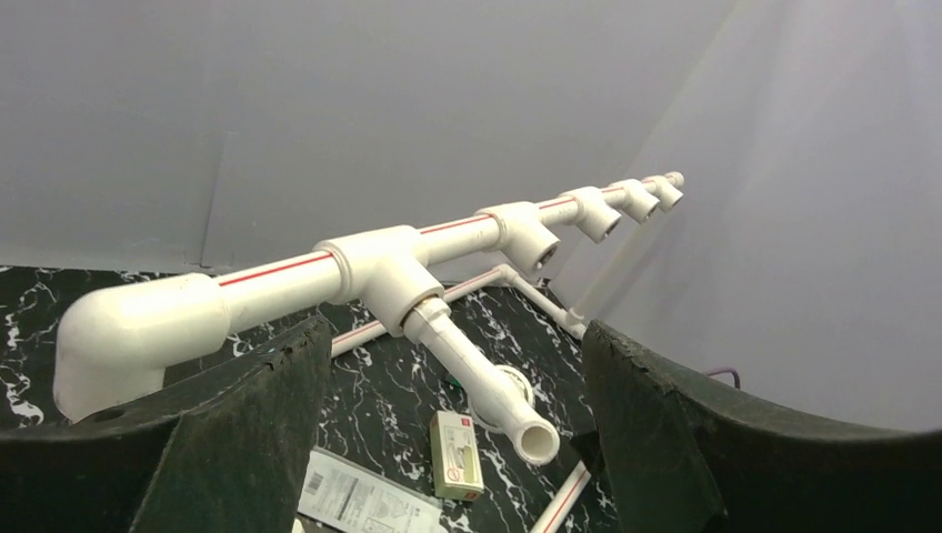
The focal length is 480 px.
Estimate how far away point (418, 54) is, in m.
0.688
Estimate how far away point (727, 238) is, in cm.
85.3
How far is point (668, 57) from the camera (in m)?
0.900
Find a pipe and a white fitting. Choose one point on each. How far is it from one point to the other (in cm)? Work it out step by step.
Pipe: pixel (560, 511), depth ≈ 63.4 cm
White fitting: pixel (501, 405), depth ≈ 22.4 cm
Offset across the image ≈ 28.0 cm
Depth offset = 63.4 − 22.4 = 41.0 cm
Straight-line distance = √(offset across the image² + depth offset²) = √(28.0² + 41.0²) = 49.6 cm
